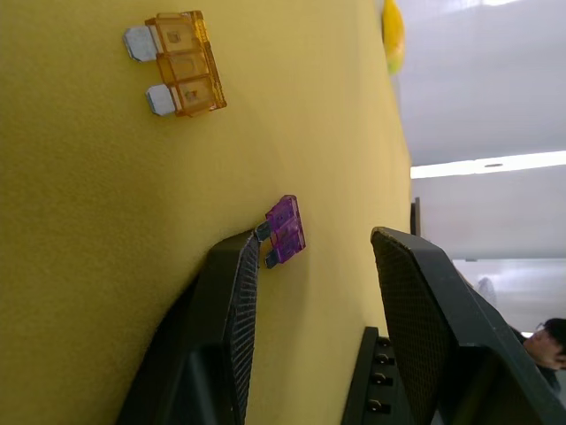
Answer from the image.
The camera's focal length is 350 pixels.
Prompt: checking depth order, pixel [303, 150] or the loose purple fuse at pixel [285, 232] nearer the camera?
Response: The loose purple fuse at pixel [285, 232]

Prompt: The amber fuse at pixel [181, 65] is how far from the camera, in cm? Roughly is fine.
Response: 7 centimeters

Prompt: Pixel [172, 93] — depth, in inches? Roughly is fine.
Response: 3 inches

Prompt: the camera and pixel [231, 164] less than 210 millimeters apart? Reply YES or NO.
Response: YES

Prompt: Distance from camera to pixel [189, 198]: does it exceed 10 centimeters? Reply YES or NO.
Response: NO

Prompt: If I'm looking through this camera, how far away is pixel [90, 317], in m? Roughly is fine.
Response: 0.05 meters

